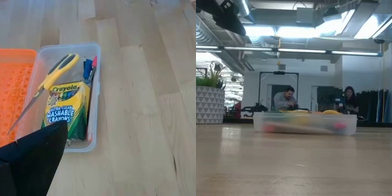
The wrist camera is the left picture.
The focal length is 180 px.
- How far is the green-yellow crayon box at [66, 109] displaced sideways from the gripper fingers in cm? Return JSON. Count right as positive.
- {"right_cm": -9.3}
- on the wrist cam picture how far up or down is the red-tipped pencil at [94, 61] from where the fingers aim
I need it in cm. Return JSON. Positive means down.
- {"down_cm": -0.6}
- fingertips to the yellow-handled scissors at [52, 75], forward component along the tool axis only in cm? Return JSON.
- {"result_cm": 23.7}
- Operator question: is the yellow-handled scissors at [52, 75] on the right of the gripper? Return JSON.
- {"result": false}
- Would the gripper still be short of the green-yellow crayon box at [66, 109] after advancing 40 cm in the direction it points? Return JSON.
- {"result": false}
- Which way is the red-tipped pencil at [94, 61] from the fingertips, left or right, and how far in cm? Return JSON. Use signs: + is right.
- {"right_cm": -5.5}
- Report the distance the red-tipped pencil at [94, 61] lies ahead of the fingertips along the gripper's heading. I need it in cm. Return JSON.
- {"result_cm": 26.3}
